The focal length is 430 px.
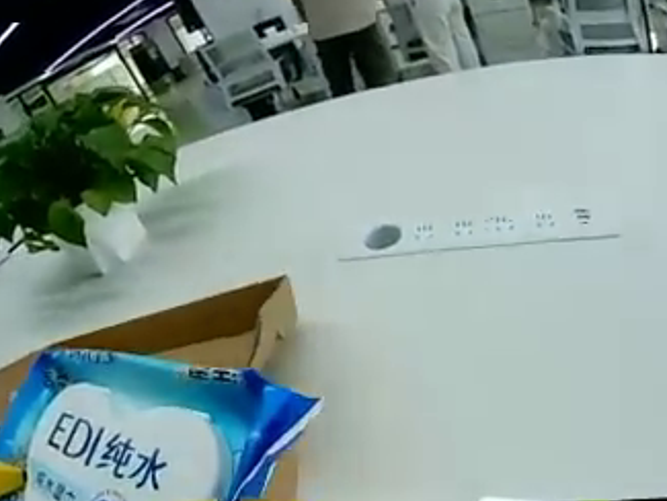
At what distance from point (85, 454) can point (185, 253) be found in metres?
0.471

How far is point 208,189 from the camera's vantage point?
760 mm

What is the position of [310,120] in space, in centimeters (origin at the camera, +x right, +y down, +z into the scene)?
(-3.8, -27.3, 88.5)

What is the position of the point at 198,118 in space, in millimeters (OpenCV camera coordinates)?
(-1388, -1467, 4388)

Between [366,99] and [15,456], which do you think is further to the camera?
[366,99]

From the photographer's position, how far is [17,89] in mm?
4647

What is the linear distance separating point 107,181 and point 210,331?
1.038 ft

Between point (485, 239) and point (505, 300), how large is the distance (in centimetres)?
8.4

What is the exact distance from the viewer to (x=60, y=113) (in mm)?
510

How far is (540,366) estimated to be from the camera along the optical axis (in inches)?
10.69

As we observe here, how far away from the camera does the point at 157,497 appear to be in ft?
0.371

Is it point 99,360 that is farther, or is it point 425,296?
point 425,296

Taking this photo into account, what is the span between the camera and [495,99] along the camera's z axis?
665 mm

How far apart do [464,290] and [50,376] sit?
1.019 feet

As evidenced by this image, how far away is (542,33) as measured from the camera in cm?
225.5

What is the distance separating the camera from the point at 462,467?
0.766 feet

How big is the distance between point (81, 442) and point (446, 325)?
0.891 ft

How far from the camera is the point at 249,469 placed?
0.109 metres

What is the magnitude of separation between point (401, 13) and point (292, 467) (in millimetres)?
2805

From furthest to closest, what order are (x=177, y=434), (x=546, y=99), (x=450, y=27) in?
1. (x=450, y=27)
2. (x=546, y=99)
3. (x=177, y=434)

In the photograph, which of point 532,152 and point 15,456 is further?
point 532,152

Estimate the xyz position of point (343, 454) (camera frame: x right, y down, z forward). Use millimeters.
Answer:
(11, 133, 265)

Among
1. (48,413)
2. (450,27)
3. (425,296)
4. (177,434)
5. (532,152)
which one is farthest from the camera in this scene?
(450,27)
